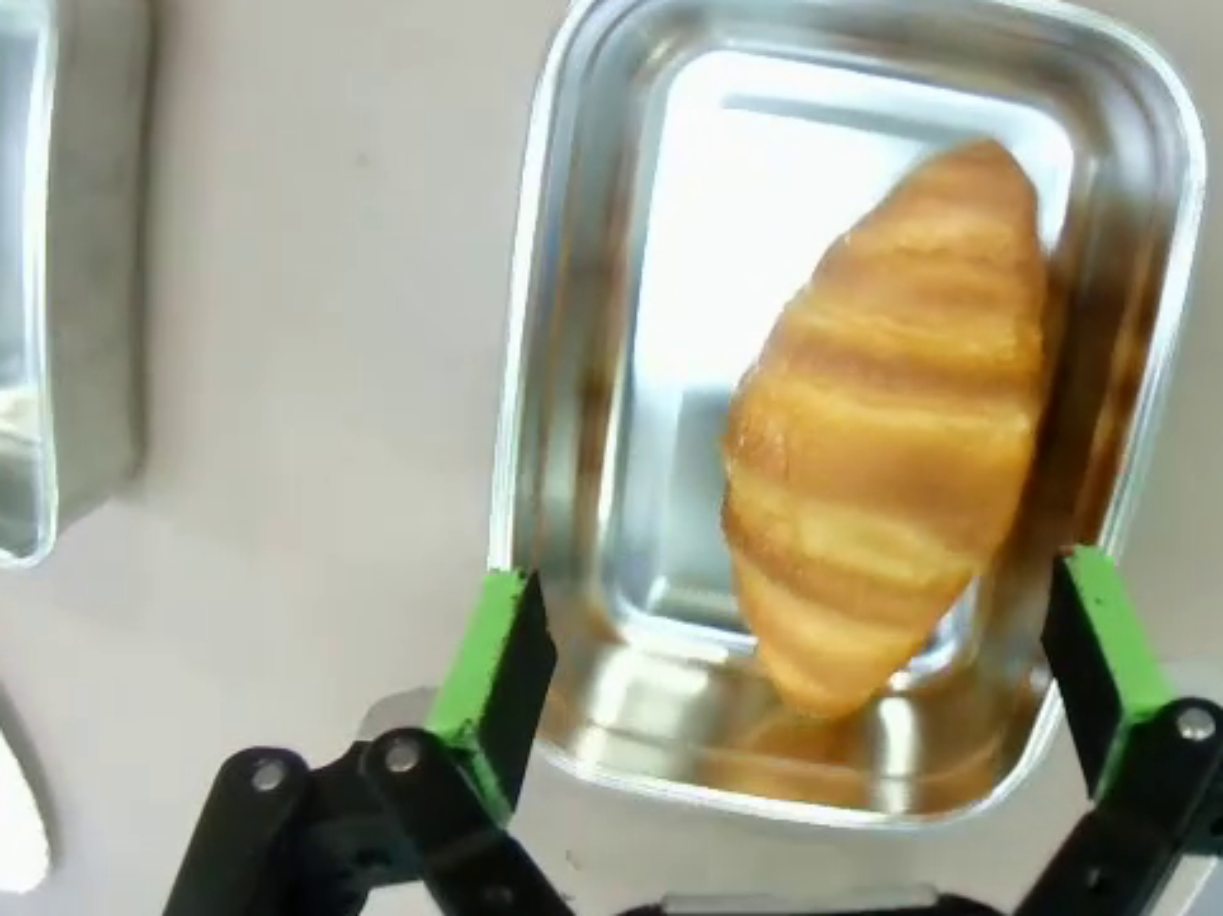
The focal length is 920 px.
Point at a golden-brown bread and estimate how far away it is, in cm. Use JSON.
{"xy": [899, 417], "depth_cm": 18.5}
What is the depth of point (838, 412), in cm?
18.7
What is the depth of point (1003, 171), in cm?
19.4
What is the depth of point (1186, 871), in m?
0.261
